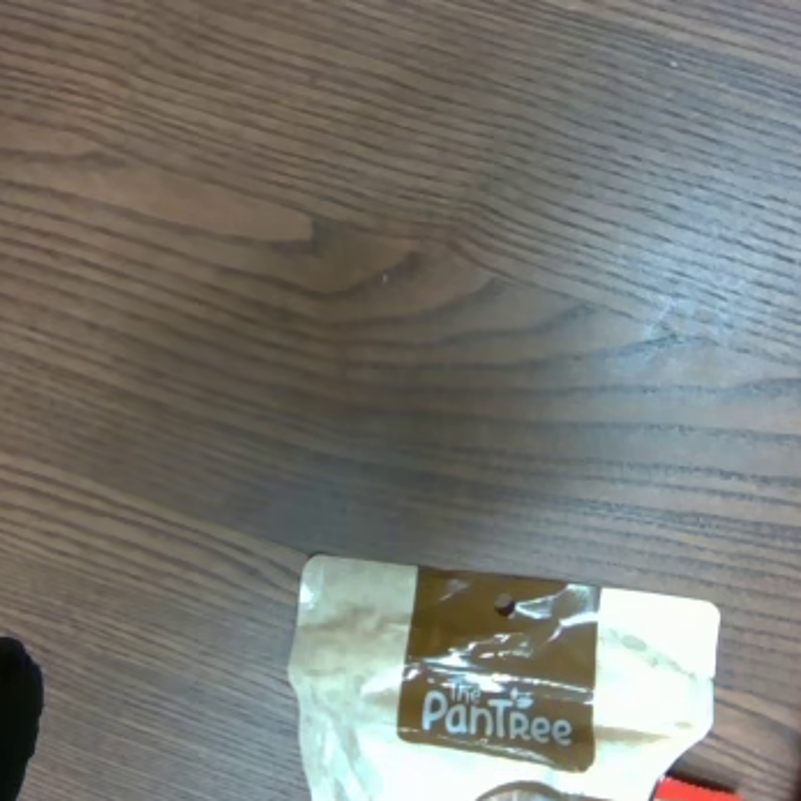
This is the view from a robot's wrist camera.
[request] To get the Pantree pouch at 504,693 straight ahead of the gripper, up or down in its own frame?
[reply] Down.
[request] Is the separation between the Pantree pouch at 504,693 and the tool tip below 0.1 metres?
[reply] No.
